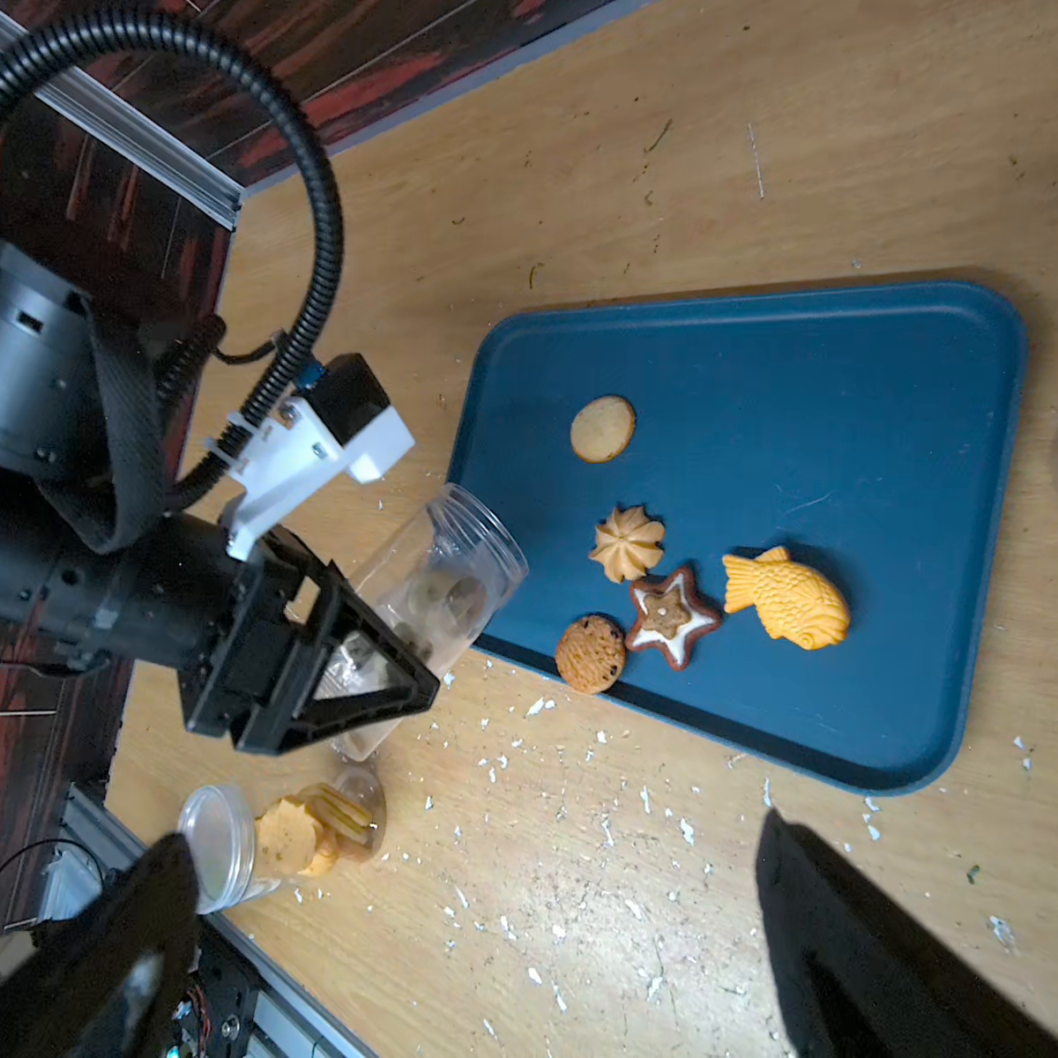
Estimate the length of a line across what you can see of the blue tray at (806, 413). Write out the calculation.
Actual span ≈ 30.6 cm
Edges: (451, 458), (994, 552)
Apparent span = √((994 - 451)² + (552 - 458)²) = 551 px
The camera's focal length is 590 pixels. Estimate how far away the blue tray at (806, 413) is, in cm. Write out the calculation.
Distance = focal length · actual span / apparent span = 590 · 30.6 / 551 = 32.8 cm
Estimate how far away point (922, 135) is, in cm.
30.0
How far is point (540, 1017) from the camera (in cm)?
33.1
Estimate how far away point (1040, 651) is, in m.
0.239
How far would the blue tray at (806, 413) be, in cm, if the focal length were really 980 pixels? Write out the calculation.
Distance = focal length · actual span / apparent span = 980 · 30.6 / 551 = 54.4 cm
